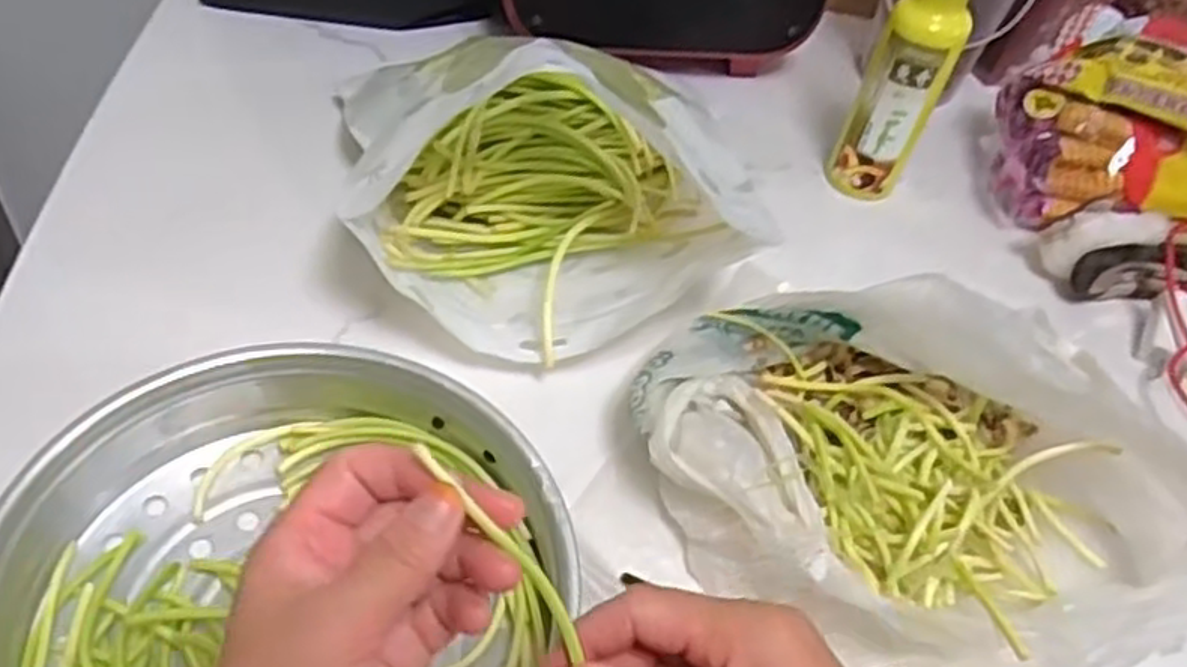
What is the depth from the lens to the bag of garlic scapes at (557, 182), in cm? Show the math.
Edges: (338, 213), (767, 213)
Real span parallel to the image plane ≈ 26.2 cm
Apparent span = 767 - 338 = 429 px
Focal length ≈ 930 px
Distance = focal length * real span / apparent span = 930 * 26.2 / 429 = 56.8 cm
